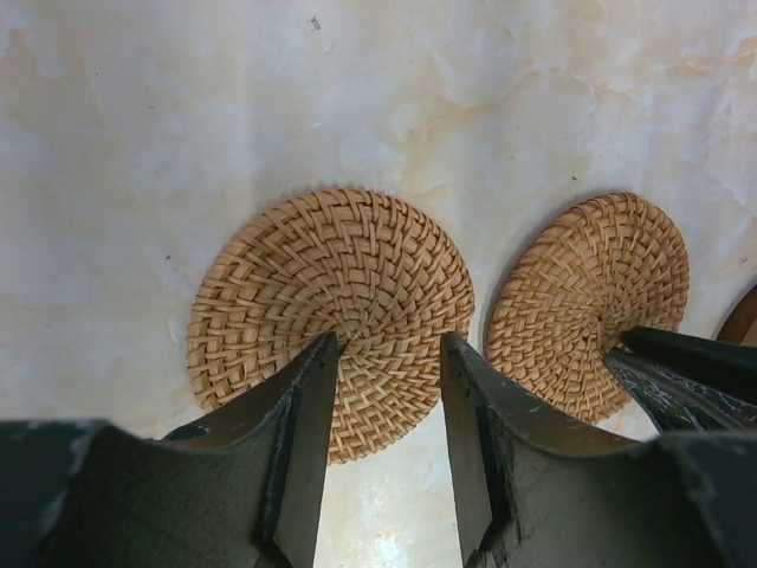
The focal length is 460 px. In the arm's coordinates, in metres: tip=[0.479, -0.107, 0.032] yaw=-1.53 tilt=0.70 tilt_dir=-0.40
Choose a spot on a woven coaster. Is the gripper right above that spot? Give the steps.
Woven coaster: at (606, 271)
Where the gripper would land: (377, 333)
Gap right in the picture ≈ 0.100 m
Gap up in the picture ≈ 0.013 m
Picture right, in the arm's axes = (cos(yaw), sin(yaw)) = (cos(-1.53), sin(-1.53)) = (0.041, -0.999)
Picture up, in the arm's axes = (-sin(yaw), cos(yaw)) = (0.999, 0.041)
Move = gap right × picture right + gap up × picture up = 0.100 × (0.041, -0.999) + 0.013 × (0.999, 0.041) = (0.017, -0.099) m
Target = tip + move = (0.479, -0.107) + (0.017, -0.099) = (0.496, -0.206) m
Distance to move = √(0.017² + (-0.099)²) = 0.100 m
Lined up (within 0.02 m)? 0.100 ≥ 0.02, so no
